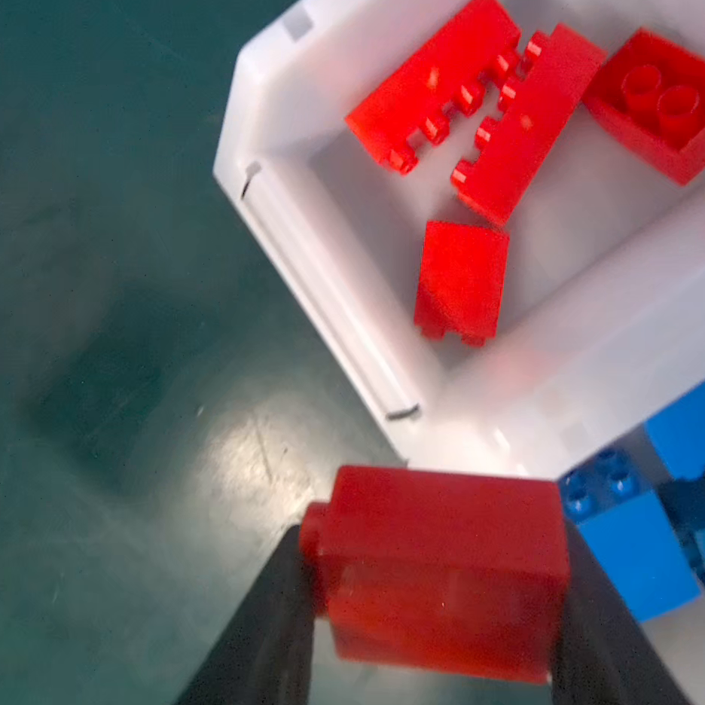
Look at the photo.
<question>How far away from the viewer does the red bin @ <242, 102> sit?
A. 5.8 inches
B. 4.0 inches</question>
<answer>A</answer>
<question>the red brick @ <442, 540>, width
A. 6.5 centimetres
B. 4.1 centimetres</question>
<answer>B</answer>
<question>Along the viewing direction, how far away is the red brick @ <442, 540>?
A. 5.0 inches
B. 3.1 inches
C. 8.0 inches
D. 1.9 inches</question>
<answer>B</answer>
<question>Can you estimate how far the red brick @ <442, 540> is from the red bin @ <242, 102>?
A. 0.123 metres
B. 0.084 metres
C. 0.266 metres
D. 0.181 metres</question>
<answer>A</answer>
